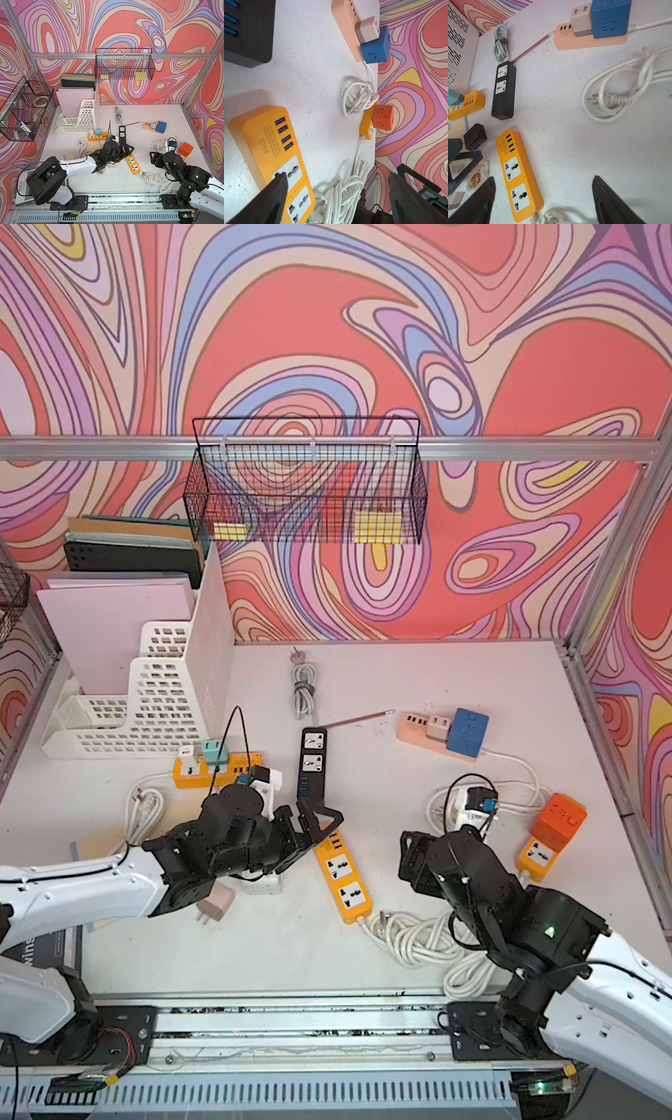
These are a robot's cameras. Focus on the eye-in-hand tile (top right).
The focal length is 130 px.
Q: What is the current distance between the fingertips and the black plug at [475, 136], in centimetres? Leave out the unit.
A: 29.8
